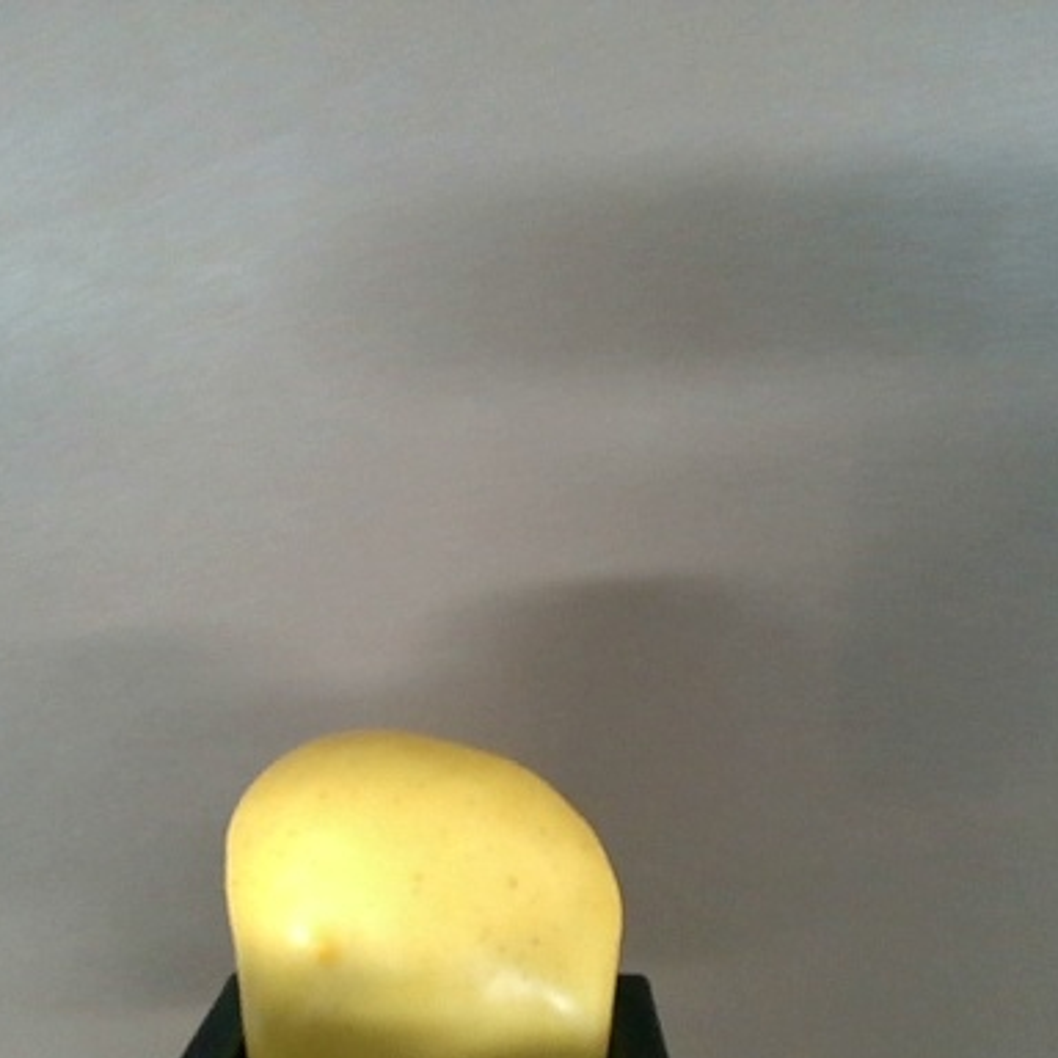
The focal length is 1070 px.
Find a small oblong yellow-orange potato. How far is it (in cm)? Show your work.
Location: (425, 916)
Opposite edges: (246, 1026), (607, 1026)
Size in the image = 607 − 246 = 361 px
Actual size ≈ 4.3 cm
Depth = focal length × actual size / size in the image = 1070 × 4.3 / 361 = 12.7 cm
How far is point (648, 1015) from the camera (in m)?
0.144
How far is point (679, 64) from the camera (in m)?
0.174
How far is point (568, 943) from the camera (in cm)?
12.2
